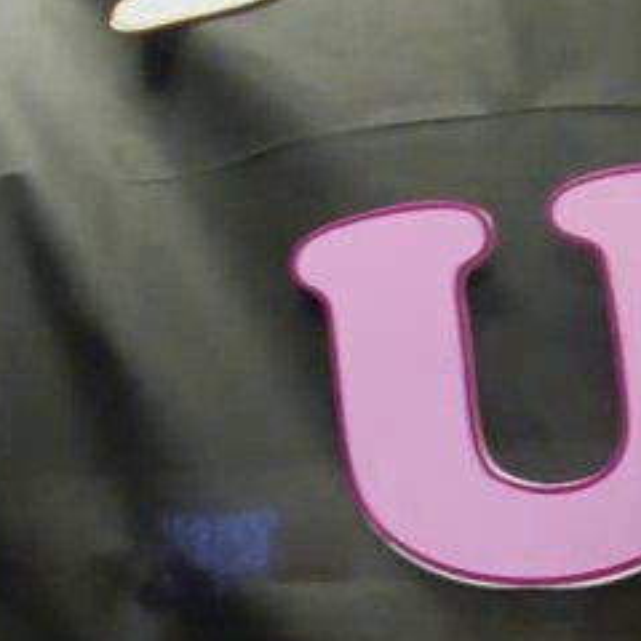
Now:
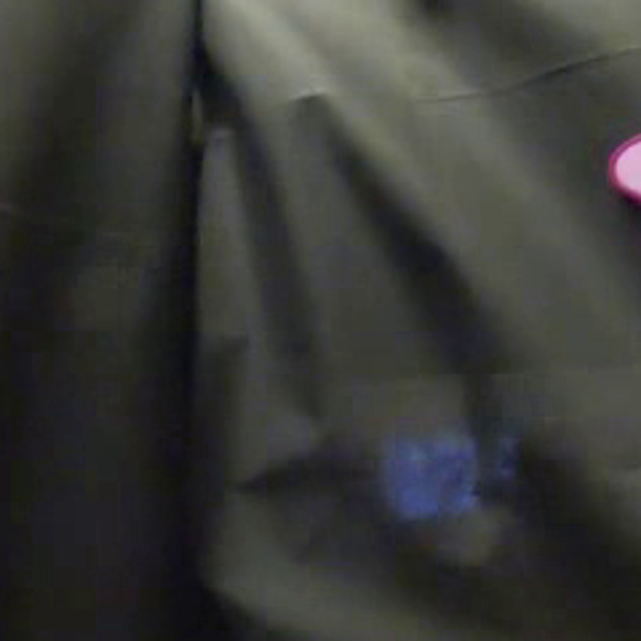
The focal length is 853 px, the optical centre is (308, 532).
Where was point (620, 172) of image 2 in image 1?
[301, 264]
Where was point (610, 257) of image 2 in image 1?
[282, 355]
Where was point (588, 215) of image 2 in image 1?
[266, 309]
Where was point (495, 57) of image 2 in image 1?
[203, 137]
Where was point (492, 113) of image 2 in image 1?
[188, 198]
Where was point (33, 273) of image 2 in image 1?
out of view
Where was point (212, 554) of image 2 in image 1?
out of view
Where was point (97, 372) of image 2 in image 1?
out of view
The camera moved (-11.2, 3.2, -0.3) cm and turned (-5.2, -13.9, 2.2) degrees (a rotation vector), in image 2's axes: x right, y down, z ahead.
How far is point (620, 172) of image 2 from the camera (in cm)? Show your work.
Match in image 1: (301, 264)
Lens distortion: too large to triangulate
Estimated depth ≈ 57.7 cm
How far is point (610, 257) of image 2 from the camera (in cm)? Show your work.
Match in image 1: (282, 355)
Lens distortion: too large to triangulate
Estimated depth ≈ 60.2 cm
